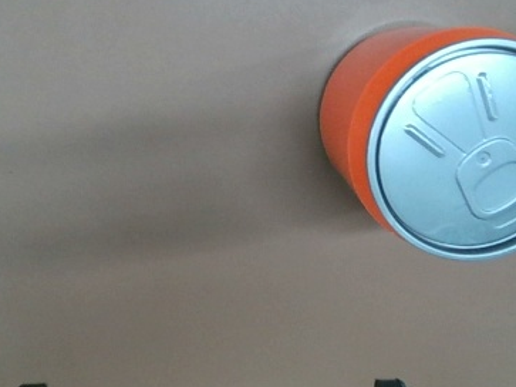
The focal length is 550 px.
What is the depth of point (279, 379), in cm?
68.5
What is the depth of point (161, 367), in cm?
67.9
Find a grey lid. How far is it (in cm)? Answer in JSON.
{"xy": [481, 140], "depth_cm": 39.5}
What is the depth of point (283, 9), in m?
0.56
